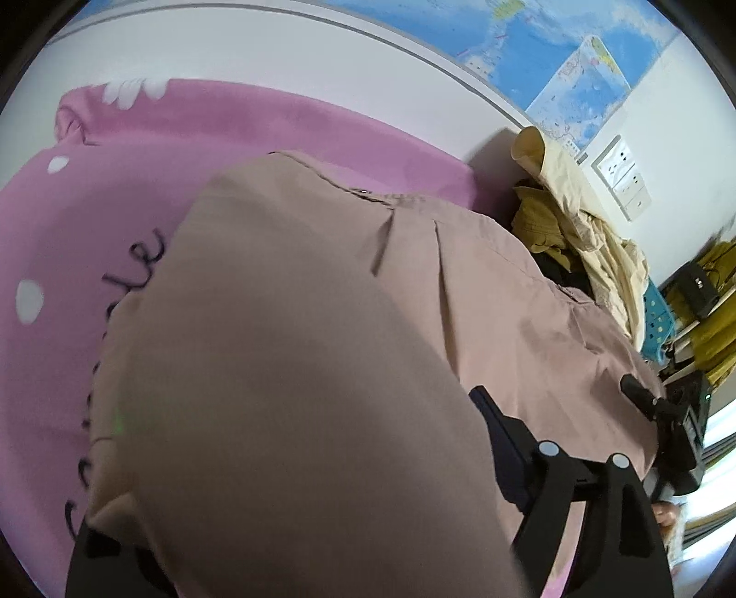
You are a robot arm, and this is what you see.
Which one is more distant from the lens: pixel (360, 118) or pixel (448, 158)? Pixel (448, 158).
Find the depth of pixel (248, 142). 25.5 centimetres.
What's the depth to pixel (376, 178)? 33.1 centimetres.
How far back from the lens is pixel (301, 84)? 24.0 centimetres.
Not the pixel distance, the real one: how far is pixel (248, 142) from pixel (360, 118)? 13.3 centimetres.
